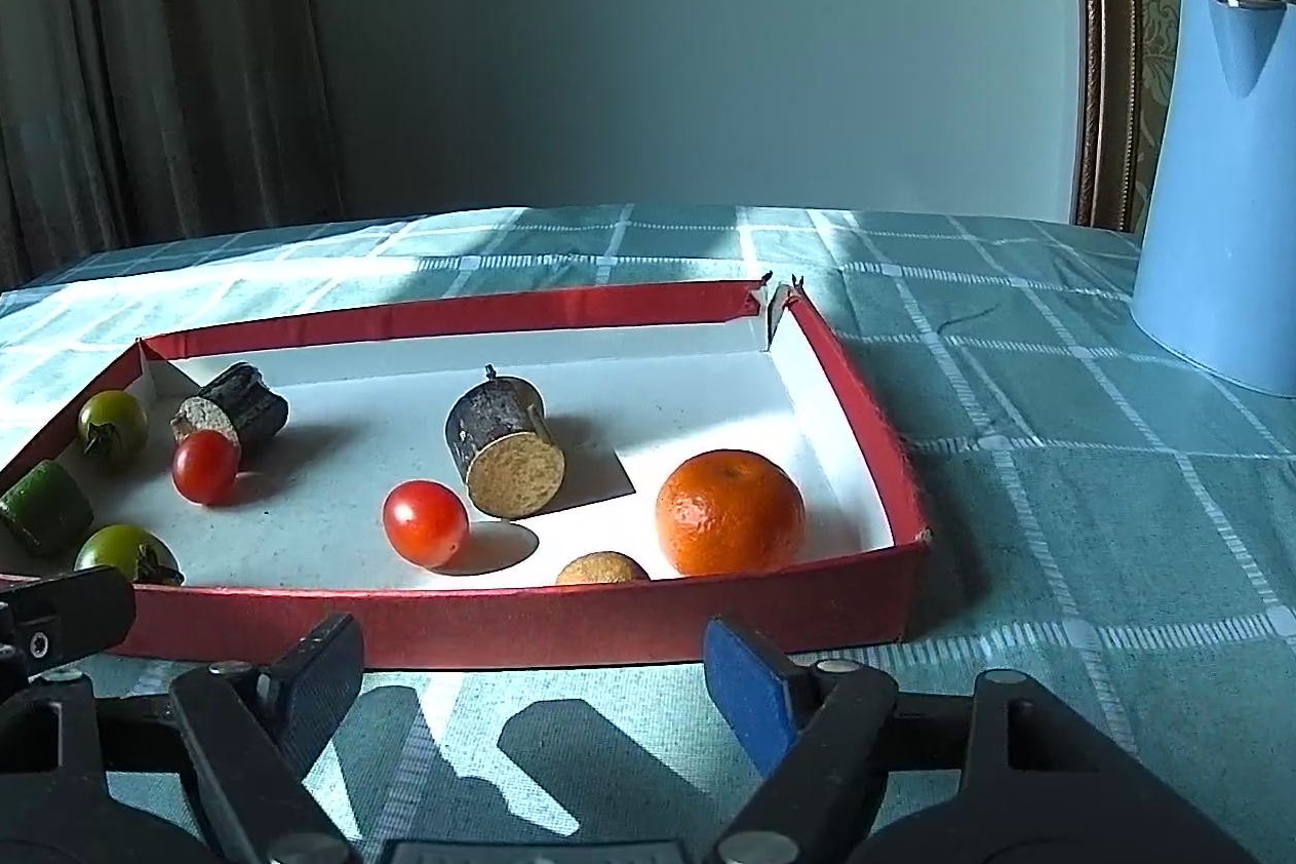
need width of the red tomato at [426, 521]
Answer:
about 2.7 cm
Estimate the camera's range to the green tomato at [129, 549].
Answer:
about 20.9 cm
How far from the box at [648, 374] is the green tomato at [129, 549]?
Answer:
about 22.4 cm
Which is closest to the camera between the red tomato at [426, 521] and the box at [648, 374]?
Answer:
the red tomato
